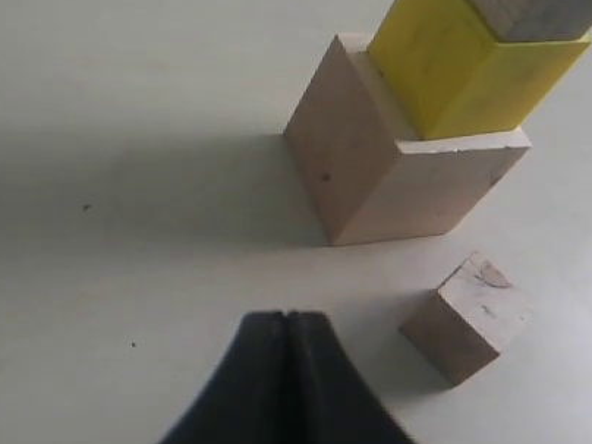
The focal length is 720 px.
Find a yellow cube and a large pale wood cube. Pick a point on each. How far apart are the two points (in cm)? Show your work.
Yellow cube: pixel (460, 82), depth ≈ 30.5 cm
Large pale wood cube: pixel (380, 183), depth ≈ 33.5 cm
Offset in the image plane ≈ 5.2 cm
Depth offset = 33.5 - 30.5 = 3.0 cm
Straight-line distance = √(offset in the image plane² + depth offset²) = √(5.2² + 3.0²) = 6.0 cm
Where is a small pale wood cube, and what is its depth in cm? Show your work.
Location: (471, 317)
Edge pixels: (427, 360), (509, 282)
Size in pixels = √((509 - 427)² + (360 - 282)²) = 113 px
Actual size ≈ 5.4 cm
Distance = focal length × actual size / size in pixels = 720 × 5.4 / 113 = 34.4 cm
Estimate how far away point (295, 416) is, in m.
0.095
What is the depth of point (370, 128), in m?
0.338
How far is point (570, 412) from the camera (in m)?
0.365
